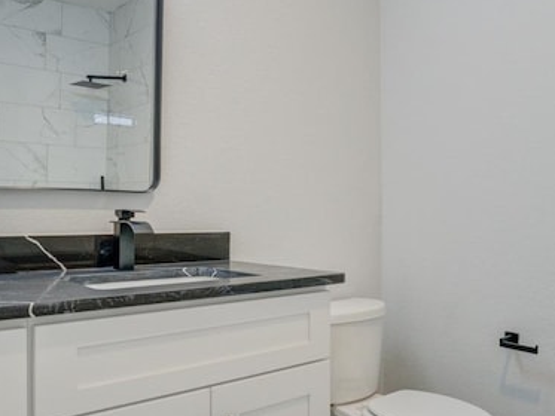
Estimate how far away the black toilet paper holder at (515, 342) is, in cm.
200.8
